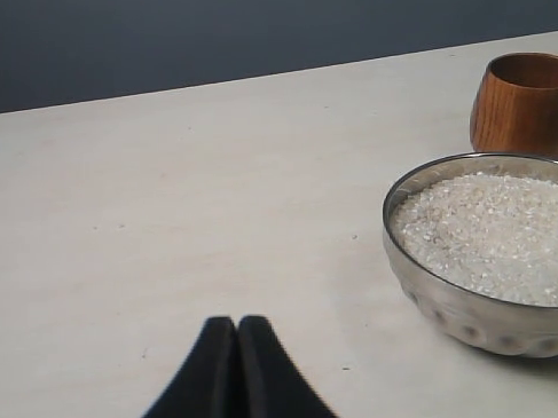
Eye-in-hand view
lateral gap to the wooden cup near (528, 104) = Right 8.3 in.
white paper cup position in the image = No white paper cup in this image.
